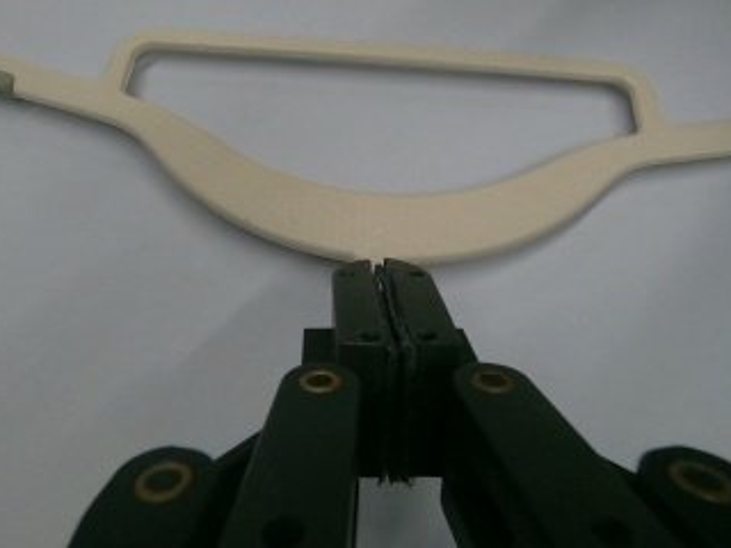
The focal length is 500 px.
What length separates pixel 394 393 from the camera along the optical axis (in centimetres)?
7.8

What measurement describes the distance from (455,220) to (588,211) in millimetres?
38

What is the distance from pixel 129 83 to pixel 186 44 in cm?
2.1

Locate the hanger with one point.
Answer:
[368,215]

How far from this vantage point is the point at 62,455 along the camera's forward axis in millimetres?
101

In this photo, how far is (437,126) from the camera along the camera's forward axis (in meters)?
0.14

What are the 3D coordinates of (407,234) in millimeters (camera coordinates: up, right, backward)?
(9, 9, -108)

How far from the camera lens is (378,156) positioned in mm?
137

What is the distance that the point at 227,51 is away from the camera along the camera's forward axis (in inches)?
5.74

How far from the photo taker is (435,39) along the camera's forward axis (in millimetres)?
156

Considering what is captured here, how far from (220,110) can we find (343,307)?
0.277 feet

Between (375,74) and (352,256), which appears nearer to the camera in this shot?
(352,256)

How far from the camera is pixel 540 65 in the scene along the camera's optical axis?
0.15 meters

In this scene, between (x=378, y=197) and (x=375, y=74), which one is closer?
(x=378, y=197)

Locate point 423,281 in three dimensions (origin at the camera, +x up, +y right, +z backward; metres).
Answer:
(-0.001, 0.010, -0.091)

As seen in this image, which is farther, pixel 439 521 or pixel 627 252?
pixel 627 252

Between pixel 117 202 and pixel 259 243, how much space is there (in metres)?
0.04

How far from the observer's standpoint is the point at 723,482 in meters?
0.06
